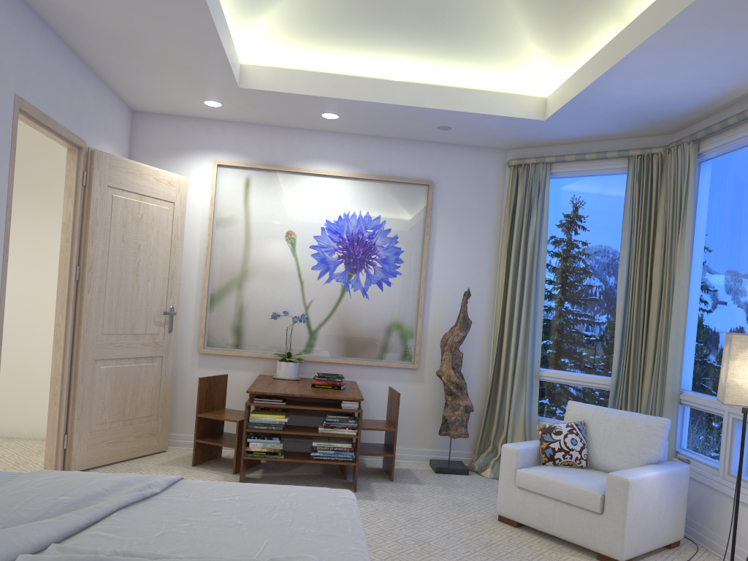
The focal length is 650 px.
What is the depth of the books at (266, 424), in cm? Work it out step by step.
Edges: (248, 422), (284, 425)
Real span ≈ 23.5 cm
Span in pixels = √((284 - 248)² + (425 - 422)²) = 36 px
Depth = focal length · real span / span in pixels = 650 · 23.5 / 36 = 424.3 cm
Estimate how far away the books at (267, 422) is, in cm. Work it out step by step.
Edges: (248, 420), (286, 422)
Real span ≈ 24.4 cm
Span in pixels = √((286 - 248)² + (422 - 420)²) = 38 px
Depth = focal length · real span / span in pixels = 650 · 24.4 / 38 = 417.4 cm
